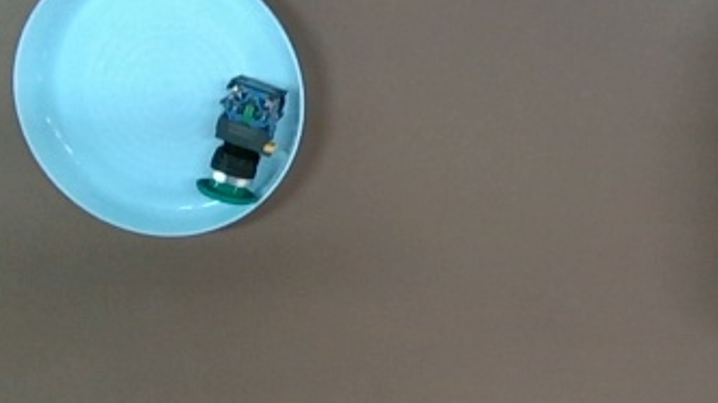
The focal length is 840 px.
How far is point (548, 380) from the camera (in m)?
0.601
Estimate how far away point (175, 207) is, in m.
0.565
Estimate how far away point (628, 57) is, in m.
0.549
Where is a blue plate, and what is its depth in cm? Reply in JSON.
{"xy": [132, 46], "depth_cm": 54.3}
